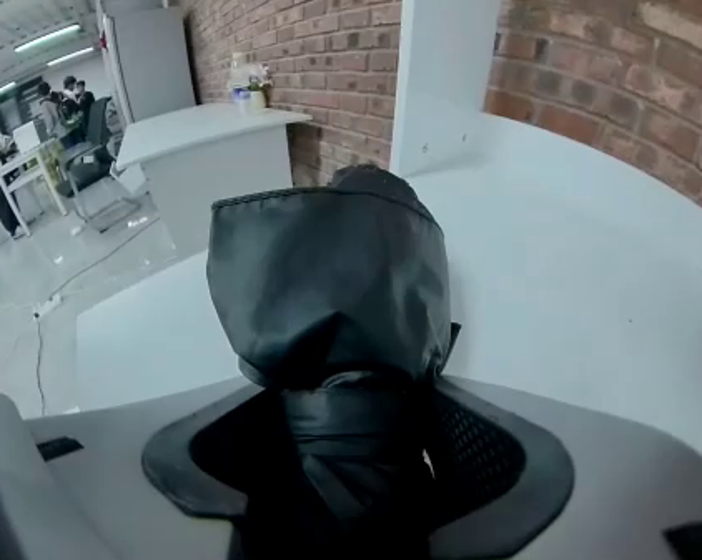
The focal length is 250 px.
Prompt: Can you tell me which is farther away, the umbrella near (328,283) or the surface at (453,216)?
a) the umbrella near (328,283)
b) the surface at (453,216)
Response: b

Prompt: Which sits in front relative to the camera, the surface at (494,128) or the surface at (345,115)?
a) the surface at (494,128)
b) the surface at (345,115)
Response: a

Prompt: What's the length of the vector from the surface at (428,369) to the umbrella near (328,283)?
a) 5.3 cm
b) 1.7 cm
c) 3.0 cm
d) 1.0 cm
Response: a

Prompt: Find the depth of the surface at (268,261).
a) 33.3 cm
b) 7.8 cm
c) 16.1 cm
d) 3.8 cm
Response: b

